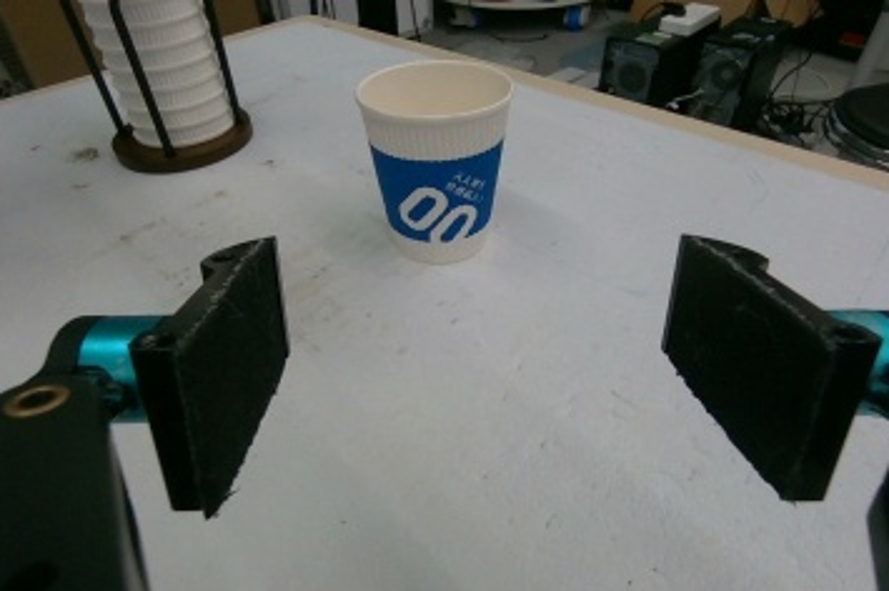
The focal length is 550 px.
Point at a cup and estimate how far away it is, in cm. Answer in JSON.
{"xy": [436, 159], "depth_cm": 26.2}
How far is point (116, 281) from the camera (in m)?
0.313
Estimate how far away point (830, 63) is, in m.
2.258
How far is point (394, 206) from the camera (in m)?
0.295
